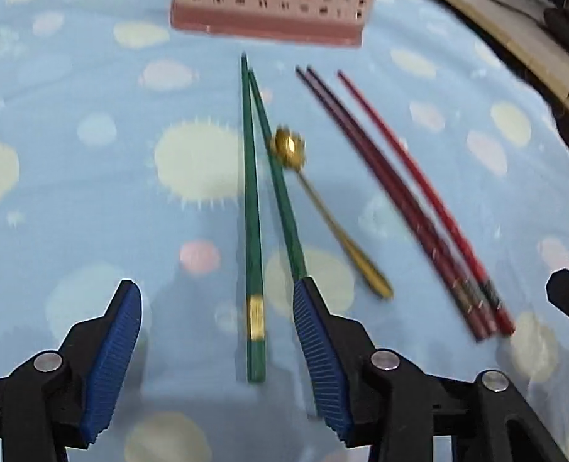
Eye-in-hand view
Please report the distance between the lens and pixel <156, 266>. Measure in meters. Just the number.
0.180
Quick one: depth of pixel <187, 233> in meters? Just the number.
0.193
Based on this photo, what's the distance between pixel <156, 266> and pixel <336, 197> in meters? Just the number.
0.113
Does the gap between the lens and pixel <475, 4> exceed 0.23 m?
yes
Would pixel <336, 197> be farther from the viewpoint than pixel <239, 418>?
yes
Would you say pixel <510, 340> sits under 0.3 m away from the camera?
yes
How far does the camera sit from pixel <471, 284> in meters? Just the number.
0.220
